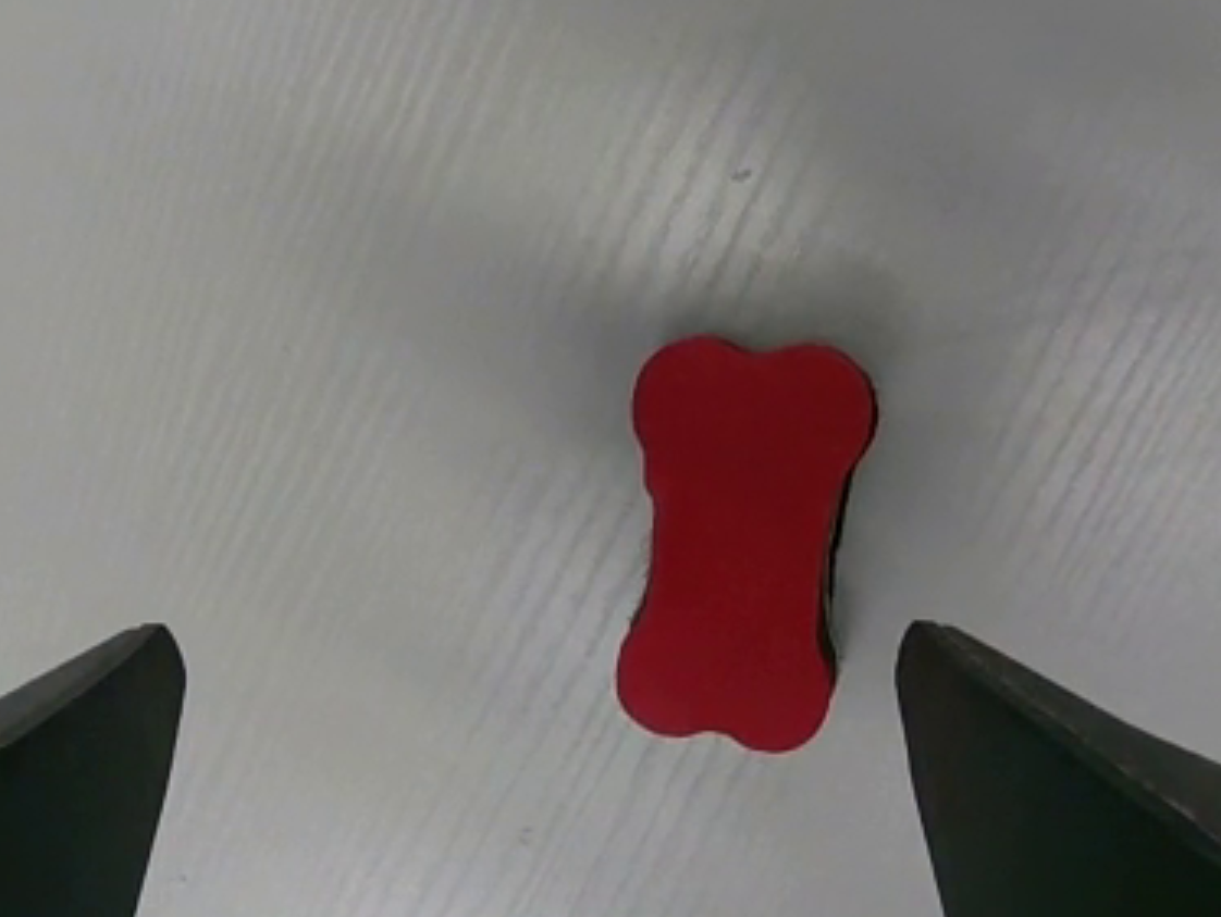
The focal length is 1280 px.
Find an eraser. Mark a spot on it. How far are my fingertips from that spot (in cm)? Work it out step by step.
Where the fingertips would meet: pixel (533, 657), depth ≈ 14.9 cm
Eraser: pixel (742, 543), depth ≈ 21.7 cm
Ahead = object depth − fingertip depth = 21.7 − 14.9 = 6.8 cm
Right of the fingertips ≈ 3.5 cm
Down from the fingertips ≈ -1.1 cm
Distance = √(ahead² + right² + down²) = √(6.8² + 3.5² + (-1.1)²) = 7.7 cm
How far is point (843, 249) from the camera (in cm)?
22.1
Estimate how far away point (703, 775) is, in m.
0.247
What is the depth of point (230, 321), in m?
0.249
